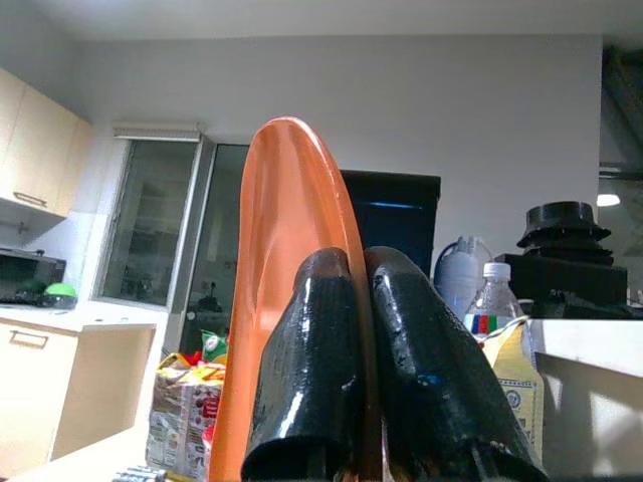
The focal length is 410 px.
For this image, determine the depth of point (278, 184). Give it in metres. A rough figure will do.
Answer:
0.18
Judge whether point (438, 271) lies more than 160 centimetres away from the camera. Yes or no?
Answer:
No.
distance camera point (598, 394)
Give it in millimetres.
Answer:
367
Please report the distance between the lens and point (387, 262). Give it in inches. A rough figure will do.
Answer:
3
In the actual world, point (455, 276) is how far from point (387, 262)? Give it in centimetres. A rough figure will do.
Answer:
59
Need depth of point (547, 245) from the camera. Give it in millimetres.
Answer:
892
